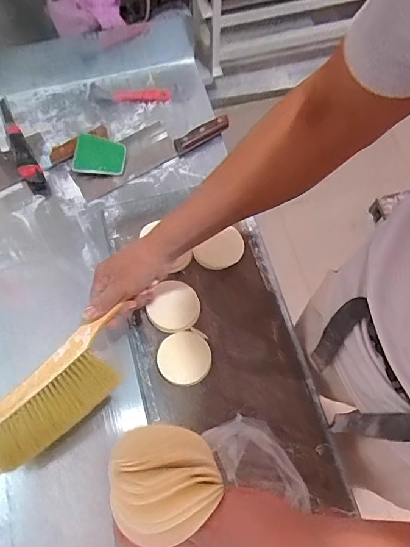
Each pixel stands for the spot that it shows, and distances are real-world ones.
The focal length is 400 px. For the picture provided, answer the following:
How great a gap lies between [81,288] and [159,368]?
0.703 feet

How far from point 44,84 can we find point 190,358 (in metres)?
0.690

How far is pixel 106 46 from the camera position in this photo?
0.922 metres

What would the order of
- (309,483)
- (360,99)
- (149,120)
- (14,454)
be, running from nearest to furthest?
(360,99), (14,454), (309,483), (149,120)

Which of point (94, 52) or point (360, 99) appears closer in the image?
point (360, 99)

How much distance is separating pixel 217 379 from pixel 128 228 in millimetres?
323

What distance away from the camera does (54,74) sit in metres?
0.912

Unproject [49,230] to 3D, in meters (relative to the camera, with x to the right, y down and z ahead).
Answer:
(-0.298, -0.078, 0.770)

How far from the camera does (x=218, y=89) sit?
86.32 inches

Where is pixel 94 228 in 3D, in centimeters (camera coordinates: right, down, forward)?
(-20.8, -7.8, 75.7)

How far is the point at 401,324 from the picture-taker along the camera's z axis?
0.374 metres

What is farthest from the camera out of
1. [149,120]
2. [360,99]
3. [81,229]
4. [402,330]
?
[149,120]

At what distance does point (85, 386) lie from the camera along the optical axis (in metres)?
0.542

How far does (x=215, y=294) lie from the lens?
0.693 m

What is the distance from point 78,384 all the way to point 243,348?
272 millimetres

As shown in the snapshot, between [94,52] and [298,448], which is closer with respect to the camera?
[298,448]

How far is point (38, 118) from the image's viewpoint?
0.886 m

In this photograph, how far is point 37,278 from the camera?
0.704 metres

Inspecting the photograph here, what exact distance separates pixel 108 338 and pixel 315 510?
42.9 cm

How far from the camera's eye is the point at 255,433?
1.774 feet

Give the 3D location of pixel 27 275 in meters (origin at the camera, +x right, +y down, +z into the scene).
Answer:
(-0.323, 0.007, 0.716)

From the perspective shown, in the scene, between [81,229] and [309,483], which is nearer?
[309,483]

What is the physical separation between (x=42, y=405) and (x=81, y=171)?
18.45 inches
